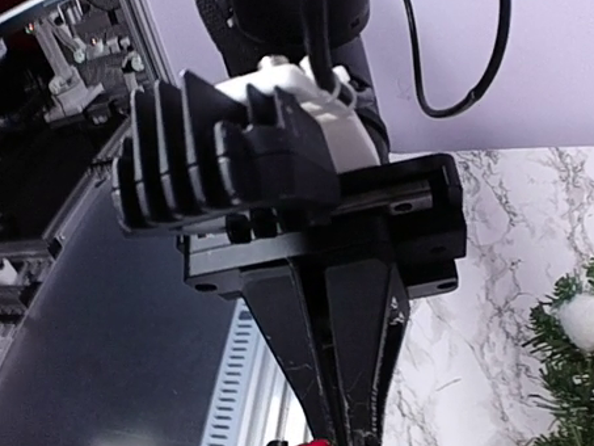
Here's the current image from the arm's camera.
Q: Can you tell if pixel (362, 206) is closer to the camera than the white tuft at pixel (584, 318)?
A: Yes.
